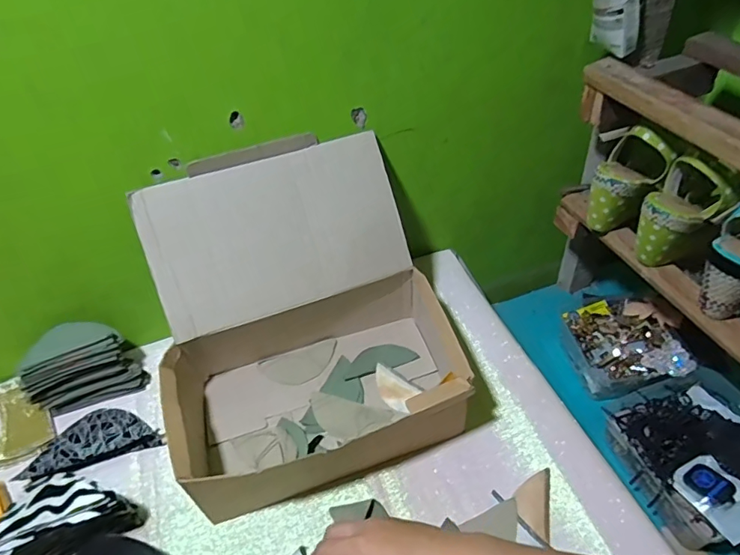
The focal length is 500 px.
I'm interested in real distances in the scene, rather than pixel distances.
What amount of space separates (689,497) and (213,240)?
66.0 cm

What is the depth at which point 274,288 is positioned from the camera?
64.1 centimetres

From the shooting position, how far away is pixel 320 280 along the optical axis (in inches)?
25.41

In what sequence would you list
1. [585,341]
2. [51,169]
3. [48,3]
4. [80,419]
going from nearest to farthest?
1. [48,3]
2. [51,169]
3. [80,419]
4. [585,341]

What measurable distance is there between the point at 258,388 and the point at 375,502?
23.0 cm

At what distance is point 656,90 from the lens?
54.9 centimetres

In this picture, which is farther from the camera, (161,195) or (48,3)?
(161,195)

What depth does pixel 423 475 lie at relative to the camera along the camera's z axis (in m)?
0.579

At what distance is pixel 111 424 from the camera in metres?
0.635

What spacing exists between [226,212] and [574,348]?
57.2 centimetres

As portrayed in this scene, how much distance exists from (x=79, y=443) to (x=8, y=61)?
17.06 inches

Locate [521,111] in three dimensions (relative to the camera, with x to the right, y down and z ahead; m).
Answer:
(0.221, -0.242, 0.716)

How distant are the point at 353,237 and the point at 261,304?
5.75 inches

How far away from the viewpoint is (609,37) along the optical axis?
2.006ft

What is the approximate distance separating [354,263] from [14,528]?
0.452 metres

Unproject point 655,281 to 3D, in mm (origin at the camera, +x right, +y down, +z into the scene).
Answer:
(357, 6, 609)

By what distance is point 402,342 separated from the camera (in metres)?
0.717

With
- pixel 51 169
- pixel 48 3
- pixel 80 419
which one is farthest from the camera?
pixel 80 419

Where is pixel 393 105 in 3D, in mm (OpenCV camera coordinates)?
(31, -224, 647)

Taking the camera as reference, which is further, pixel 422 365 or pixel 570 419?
pixel 422 365

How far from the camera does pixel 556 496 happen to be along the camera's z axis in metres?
0.536

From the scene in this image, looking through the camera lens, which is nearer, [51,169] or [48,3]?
[48,3]

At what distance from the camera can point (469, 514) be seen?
544mm
